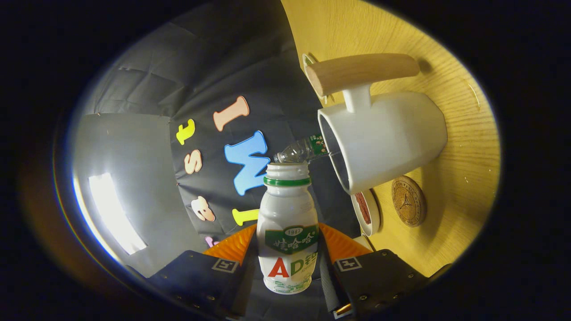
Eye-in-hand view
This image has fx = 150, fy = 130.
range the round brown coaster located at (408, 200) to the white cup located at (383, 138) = 10.5 cm
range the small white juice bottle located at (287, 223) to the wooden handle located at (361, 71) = 10.9 cm
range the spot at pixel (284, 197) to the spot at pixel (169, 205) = 178.9 cm
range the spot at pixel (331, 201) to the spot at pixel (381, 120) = 68.9 cm
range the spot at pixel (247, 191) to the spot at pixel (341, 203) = 52.7 cm
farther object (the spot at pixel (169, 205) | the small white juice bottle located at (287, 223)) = The spot at pixel (169, 205)
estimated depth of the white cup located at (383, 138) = 6.1 cm
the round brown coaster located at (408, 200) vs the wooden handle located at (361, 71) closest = The wooden handle
